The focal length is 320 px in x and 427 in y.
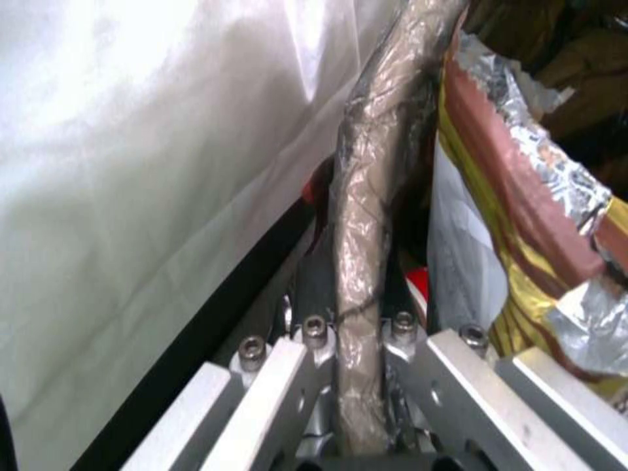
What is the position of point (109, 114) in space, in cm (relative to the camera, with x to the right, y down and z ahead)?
(-9.1, -4.1, 14.3)

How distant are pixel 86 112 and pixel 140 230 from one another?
0.05 meters

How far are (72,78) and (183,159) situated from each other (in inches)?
2.30

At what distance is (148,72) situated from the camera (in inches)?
6.00

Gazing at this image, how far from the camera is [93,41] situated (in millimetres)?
133

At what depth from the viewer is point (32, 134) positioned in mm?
125

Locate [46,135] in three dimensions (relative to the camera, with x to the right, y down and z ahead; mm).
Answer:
(-107, -31, 128)

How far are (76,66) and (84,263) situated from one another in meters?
0.07

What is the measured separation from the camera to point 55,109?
12.8 centimetres

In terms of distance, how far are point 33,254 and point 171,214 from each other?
6.3cm

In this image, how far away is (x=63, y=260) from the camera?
0.15 metres

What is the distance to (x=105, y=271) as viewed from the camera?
6.48 inches

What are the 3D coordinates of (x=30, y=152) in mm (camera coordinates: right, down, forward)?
(-112, -25, 127)

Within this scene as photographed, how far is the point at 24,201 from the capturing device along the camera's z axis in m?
0.13

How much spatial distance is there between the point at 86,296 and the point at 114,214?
0.115 feet

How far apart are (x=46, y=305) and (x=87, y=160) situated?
0.06m

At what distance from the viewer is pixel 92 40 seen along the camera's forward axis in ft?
0.44

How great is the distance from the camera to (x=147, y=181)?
166mm
